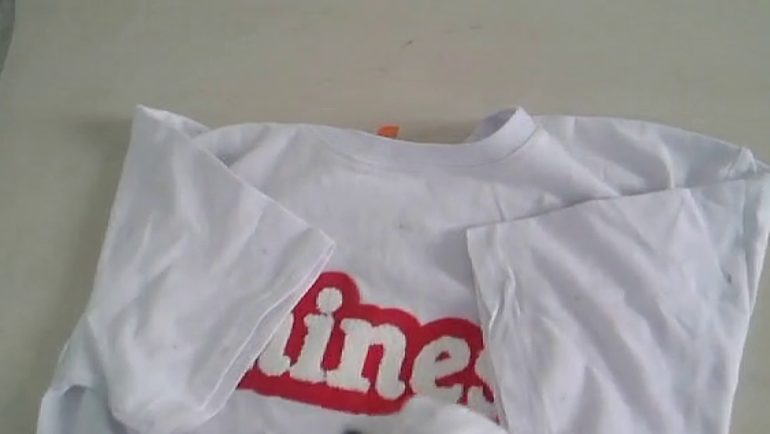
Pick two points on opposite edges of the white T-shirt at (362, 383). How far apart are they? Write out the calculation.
Physical size ≈ 42.9 cm
Endpoints: (52, 382), (734, 385)
Size in pixels = √((734 − 52)² + (385 − 382)²) = 682 px
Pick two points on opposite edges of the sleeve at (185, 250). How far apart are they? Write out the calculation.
Physical size ≈ 16.2 cm
Endpoints: (97, 372), (238, 178)
Size in pixels = √((238 − 97)² + (372 − 178)²) = 240 px
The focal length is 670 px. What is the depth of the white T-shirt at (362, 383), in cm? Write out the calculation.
Distance = focal length × physical size ÷ size in pixels = 670 × 42.9 ÷ 682 = 42.1 cm
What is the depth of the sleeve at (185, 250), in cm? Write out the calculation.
Distance = focal length × physical size ÷ size in pixels = 670 × 16.2 ÷ 240 = 45.2 cm
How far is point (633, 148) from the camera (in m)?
0.43
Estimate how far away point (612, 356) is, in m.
0.37
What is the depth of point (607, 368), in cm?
37.3
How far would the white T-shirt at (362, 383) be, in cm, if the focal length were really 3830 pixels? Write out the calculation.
Distance = focal length × physical size ÷ size in pixels = 3830 × 42.9 ÷ 682 = 240.9 cm
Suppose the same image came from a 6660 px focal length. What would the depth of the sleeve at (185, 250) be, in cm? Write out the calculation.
Distance = focal length × physical size ÷ size in pixels = 6660 × 16.2 ÷ 240 = 449.6 cm
